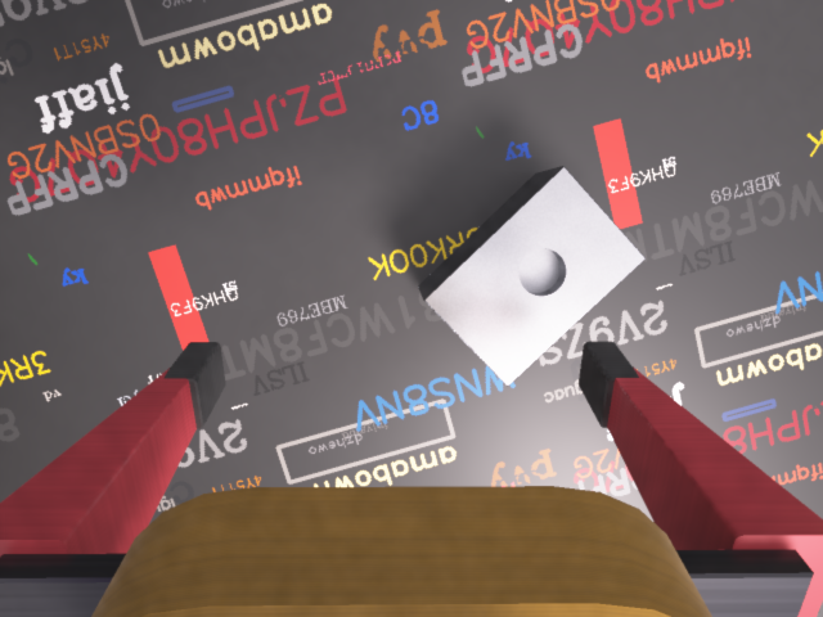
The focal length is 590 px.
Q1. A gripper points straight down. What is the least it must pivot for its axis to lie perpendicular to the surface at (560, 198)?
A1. approximately 0 degrees

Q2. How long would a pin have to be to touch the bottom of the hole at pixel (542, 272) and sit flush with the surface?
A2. approximately 9 millimetres

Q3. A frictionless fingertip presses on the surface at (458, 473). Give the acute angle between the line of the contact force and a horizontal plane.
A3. approximately 90 degrees

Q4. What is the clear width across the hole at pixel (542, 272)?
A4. approximately 19 millimetres

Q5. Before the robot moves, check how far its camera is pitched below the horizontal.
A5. approximately 81 degrees

